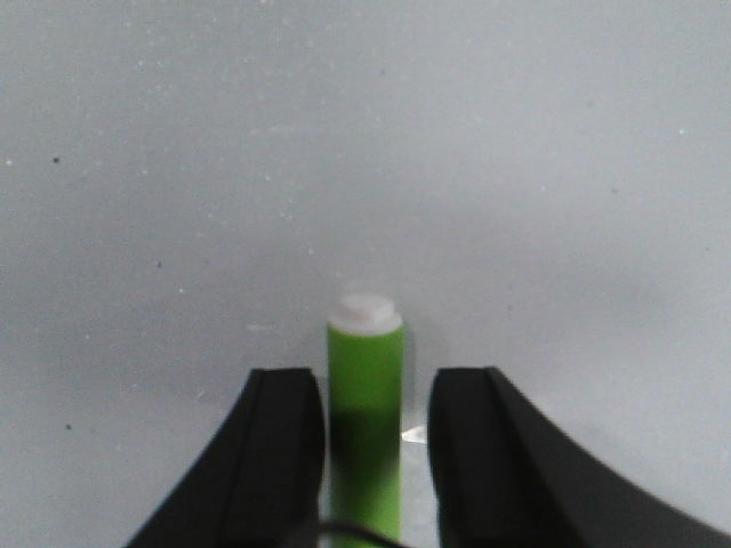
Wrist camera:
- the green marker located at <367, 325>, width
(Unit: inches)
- 0.6 in
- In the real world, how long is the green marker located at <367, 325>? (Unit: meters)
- 0.049 m
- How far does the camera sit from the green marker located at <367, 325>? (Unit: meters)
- 0.114 m
